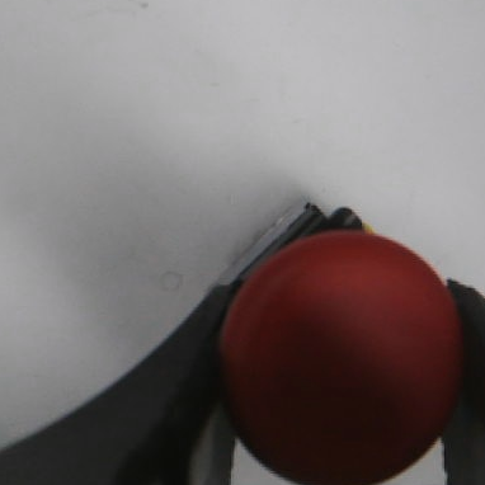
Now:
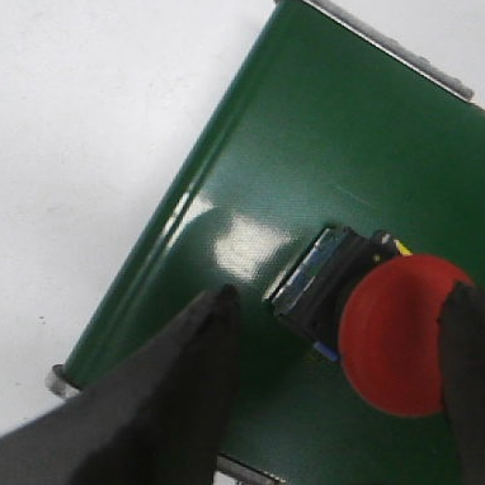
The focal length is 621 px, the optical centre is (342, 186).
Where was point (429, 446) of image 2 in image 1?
out of view
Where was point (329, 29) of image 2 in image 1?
out of view
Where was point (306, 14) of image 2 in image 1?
out of view
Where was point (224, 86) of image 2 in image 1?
out of view
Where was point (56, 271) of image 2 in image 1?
out of view
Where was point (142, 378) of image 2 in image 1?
on the gripper
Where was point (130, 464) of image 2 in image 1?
on the gripper
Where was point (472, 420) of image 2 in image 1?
on the gripper
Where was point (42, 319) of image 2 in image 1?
out of view
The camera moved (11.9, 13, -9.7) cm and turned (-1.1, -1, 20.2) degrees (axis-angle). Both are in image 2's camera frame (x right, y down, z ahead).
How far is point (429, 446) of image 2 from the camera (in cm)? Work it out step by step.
In image 1: out of view, so can't triangulate
Estimated depth ≈ 22.0 cm
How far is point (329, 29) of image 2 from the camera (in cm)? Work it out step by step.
In image 1: out of view, so can't triangulate
Estimated depth ≈ 22.1 cm
